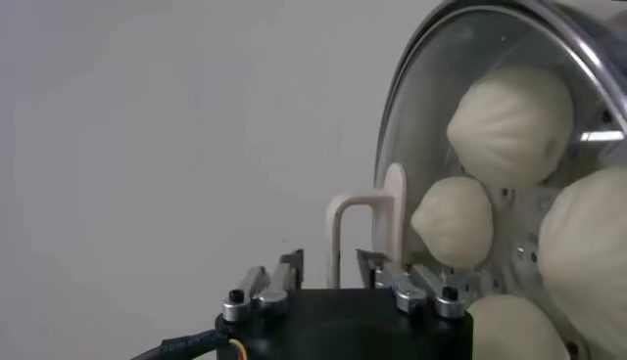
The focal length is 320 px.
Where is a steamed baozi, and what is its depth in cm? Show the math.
Position in the image: (452, 217)
Endpoints: (433, 186), (483, 259)
Size in pixels = sqrt((483 - 433)**2 + (259 - 186)**2) = 88 px
Real size ~ 6.9 cm
Depth = focal length * real size / size in pixels = 320 * 6.9 / 88 = 25.1 cm
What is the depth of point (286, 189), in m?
0.513
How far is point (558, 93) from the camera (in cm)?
18.5
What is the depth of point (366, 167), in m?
0.517
